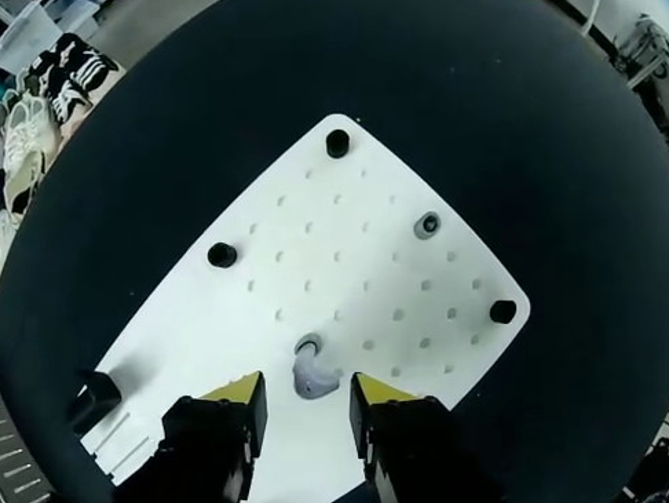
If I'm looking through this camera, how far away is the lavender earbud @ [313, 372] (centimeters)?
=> ~10.3 centimeters.
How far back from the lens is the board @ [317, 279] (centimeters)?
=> ~13.8 centimeters.
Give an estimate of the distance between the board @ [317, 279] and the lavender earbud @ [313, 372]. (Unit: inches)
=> ~1.9 inches.
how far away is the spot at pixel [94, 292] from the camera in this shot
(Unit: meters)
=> ~0.146 meters.
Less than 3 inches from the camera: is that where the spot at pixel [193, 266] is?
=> No.
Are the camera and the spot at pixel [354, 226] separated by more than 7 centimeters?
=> Yes.
